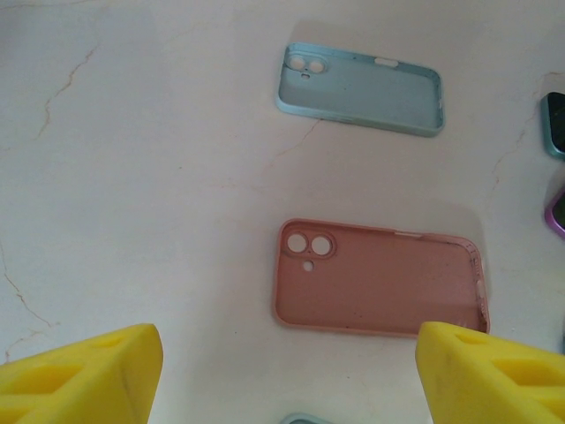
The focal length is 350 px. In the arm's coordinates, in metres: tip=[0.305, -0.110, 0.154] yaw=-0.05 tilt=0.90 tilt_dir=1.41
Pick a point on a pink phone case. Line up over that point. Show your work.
Pink phone case: pixel (351, 278)
Where the gripper would land: (260, 361)
Error right in the image: about 0.063 m
Error up in the image: about 0.054 m
Image right, in the arm's axes = (cos(yaw), sin(yaw)) = (cos(-0.05), sin(-0.05)) = (0.999, -0.050)
Image up, in the arm's axes = (-sin(yaw), cos(yaw)) = (0.050, 0.999)
Move = error right * image right + error up * image up = 0.063 * (0.999, -0.050) + 0.054 * (0.050, 0.999) = (0.066, 0.051) m
Target = tip + move = (0.305, -0.110) + (0.066, 0.051) = (0.371, -0.059) m
Length of the move = sqrt(0.066^2 + 0.051^2) = 0.083 m
Lined up before the move (within 0.02 m)? 0.083 >= 0.02, so no
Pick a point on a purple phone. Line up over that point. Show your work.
Purple phone: pixel (552, 208)
Where the gripper would land: (260, 361)
Error right in the image: about 0.234 m
Error up in the image: about 0.113 m
Image right, in the arm's axes = (cos(yaw), sin(yaw)) = (cos(-0.05), sin(-0.05)) = (0.999, -0.050)
Image up, in the arm's axes = (-sin(yaw), cos(yaw)) = (0.050, 0.999)
Move = error right * image right + error up * image up = 0.234 * (0.999, -0.050) + 0.113 * (0.050, 0.999) = (0.239, 0.101) m
Target = tip + move = (0.305, -0.110) + (0.239, 0.101) = (0.544, -0.009) m
Length of the move = sqrt(0.239^2 + 0.101^2) = 0.259 m
Lined up before the move (within 0.02 m)? 0.259 >= 0.02, so no
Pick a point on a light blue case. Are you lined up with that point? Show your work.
Light blue case: pixel (330, 84)
Where the gripper would land: (260, 361)
Error right in the image: about 0.058 m
Error up in the image: about 0.228 m
Image right, in the arm's axes = (cos(yaw), sin(yaw)) = (cos(-0.05), sin(-0.05)) = (0.999, -0.050)
Image up, in the arm's axes = (-sin(yaw), cos(yaw)) = (0.050, 0.999)
Move = error right * image right + error up * image up = 0.058 * (0.999, -0.050) + 0.228 * (0.050, 0.999) = (0.069, 0.225) m
Target = tip + move = (0.305, -0.110) + (0.069, 0.225) = (0.374, 0.115) m
Length of the move = sqrt(0.069^2 + 0.225^2) = 0.235 m
Lined up (within 0.02 m)? 0.235 >= 0.02, so no
